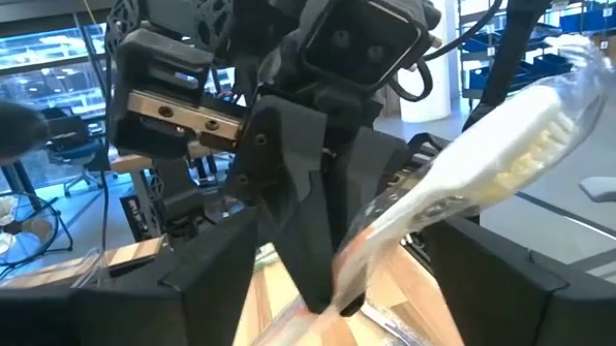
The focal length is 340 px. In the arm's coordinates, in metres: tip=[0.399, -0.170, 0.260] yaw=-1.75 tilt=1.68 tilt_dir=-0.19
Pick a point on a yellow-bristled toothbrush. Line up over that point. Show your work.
Yellow-bristled toothbrush: at (511, 148)
Going straight down, the gripper lands at: (350, 243)
Gap right in the image ≈ 0.041 m
Gap up in the image ≈ -0.024 m (measured parallel to the ground, though from here the point appears above the landing spot)
Image right, in the arm's axes = (cos(yaw), sin(yaw)) = (cos(-1.75), sin(-1.75)) = (-0.178, -0.984)
Image up, in the arm's axes = (-sin(yaw), cos(yaw)) = (0.984, -0.178)
Move = gap right × image right + gap up × image up = 0.041 × (-0.178, -0.984) + (-0.024) × (0.984, -0.178) = (-0.031, -0.036) m
New position = tip + move = (0.399, -0.170) + (-0.031, -0.036) = (0.368, -0.206) m
Length of the move = √((-0.031)² + (-0.036)²) = 0.048 m
Lined up before the move (within 0.02 m)? 0.048 ≥ 0.02, so no
